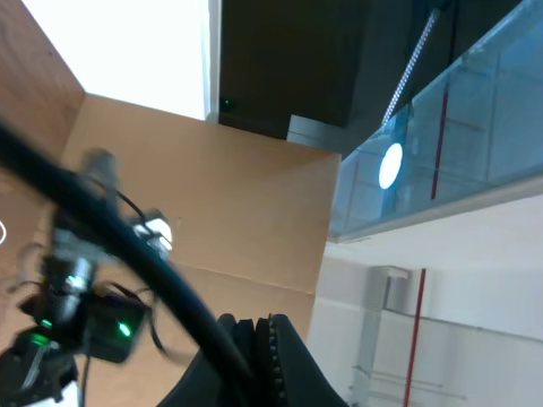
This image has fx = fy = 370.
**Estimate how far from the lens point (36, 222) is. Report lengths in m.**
~0.93 m

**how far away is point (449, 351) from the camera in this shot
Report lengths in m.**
~2.86 m

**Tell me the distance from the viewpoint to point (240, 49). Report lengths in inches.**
~34 in

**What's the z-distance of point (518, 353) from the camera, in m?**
~2.29 m

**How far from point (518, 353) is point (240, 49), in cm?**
~248 cm

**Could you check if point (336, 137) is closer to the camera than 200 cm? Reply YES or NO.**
YES

